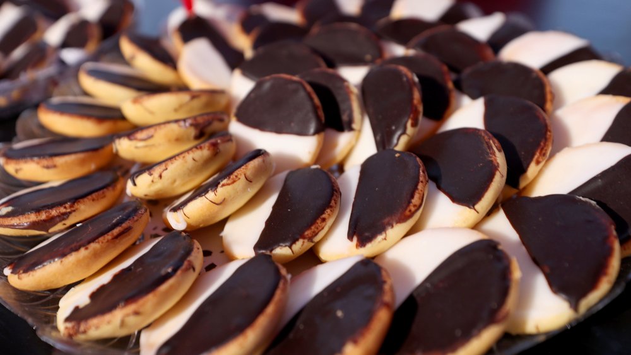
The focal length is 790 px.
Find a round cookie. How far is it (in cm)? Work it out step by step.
Position in the image: (79, 249)
Opposite edges: (11, 284), (148, 212)
Size in pixels = sqrt((148 - 11)^2 + (284 - 212)^2) = 155 px
True size ≈ 6.8 cm
Distance from the camera = focal length * true size / size in pixels = 790 * 6.8 / 155 = 34.7 cm
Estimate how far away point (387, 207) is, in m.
0.349
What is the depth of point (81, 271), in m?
0.345
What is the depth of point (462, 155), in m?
0.369
